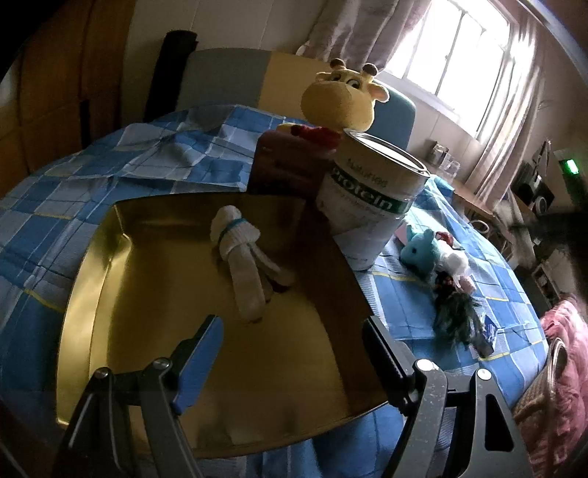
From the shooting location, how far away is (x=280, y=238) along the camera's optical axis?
312mm

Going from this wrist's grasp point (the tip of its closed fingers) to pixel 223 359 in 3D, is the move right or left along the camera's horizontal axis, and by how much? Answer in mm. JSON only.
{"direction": "left", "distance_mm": 62}

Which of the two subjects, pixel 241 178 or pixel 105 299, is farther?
pixel 241 178

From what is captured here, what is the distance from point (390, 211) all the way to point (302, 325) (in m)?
0.163

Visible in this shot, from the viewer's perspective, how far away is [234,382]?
171 mm

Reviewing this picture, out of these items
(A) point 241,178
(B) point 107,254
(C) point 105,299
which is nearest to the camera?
(C) point 105,299

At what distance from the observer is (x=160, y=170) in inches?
15.10

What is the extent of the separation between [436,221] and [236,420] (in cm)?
66.1

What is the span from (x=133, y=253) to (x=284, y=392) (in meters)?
0.239

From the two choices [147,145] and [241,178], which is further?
[147,145]

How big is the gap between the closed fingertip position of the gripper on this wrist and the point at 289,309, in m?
0.110

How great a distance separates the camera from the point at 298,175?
30.3 centimetres

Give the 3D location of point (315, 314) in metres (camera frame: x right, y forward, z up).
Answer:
(0.025, 0.240, -0.063)

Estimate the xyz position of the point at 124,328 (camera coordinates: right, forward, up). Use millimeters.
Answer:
(-168, 171, -72)

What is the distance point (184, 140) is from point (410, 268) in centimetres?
58.3

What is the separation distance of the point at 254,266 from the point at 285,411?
144mm

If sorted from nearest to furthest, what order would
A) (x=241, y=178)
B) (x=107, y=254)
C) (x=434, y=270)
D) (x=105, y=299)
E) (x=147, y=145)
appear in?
(x=105, y=299) → (x=107, y=254) → (x=434, y=270) → (x=241, y=178) → (x=147, y=145)

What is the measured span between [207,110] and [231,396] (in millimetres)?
791

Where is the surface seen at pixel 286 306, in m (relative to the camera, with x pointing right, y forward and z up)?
(-0.006, 0.242, -0.053)

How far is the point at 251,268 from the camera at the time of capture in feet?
0.740

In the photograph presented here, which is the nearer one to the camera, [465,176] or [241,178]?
[241,178]

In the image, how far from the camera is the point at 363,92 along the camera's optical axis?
253mm

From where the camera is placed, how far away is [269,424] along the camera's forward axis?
0.493 ft

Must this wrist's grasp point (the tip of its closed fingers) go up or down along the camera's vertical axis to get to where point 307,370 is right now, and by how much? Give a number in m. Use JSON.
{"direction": "down", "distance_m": 0.072}

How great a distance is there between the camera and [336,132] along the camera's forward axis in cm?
31.7

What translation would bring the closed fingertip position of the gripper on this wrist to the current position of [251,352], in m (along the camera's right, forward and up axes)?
(-0.037, 0.065, -0.054)

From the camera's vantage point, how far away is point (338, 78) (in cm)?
25.8
